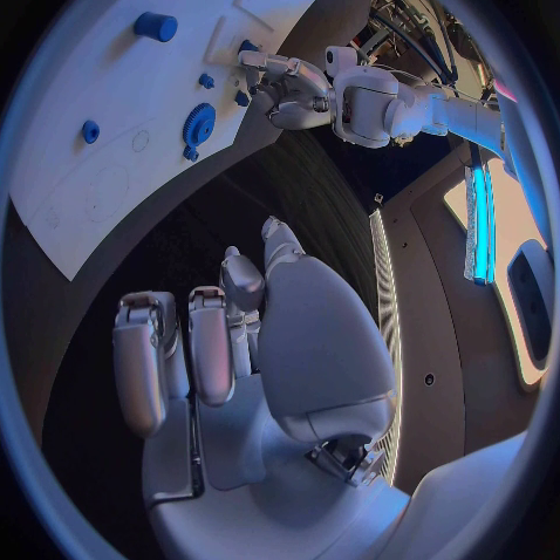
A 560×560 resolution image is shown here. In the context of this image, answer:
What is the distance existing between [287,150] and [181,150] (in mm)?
1562

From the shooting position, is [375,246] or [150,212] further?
[375,246]

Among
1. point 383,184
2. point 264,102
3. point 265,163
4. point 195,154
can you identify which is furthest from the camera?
point 383,184

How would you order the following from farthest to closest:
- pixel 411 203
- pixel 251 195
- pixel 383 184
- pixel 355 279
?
pixel 383 184 > pixel 411 203 > pixel 355 279 > pixel 251 195

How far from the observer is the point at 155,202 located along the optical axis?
21.2cm

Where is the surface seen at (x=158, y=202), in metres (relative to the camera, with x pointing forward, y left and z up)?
(0.222, 0.219, 0.114)

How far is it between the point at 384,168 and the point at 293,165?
2.087 meters

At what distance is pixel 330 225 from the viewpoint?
1.409m

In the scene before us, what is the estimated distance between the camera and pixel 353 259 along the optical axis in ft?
4.857

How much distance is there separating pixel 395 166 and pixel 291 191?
2.444 metres

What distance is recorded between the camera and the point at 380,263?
1817 mm

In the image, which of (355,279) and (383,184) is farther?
(383,184)

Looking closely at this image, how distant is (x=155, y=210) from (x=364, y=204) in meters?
3.257

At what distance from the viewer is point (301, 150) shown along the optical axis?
171.4cm

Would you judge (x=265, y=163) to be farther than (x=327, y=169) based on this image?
No

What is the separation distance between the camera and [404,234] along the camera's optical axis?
66.44 inches

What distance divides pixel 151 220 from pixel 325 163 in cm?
253.6

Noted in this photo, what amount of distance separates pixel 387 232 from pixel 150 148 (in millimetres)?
2632

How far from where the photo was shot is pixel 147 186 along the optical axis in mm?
163

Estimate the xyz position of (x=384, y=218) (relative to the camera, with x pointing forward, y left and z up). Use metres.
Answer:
(2.259, -1.767, 0.825)

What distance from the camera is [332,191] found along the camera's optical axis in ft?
5.918

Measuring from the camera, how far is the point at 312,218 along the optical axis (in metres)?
1.219

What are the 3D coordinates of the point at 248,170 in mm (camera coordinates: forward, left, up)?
(912, 196, 564)
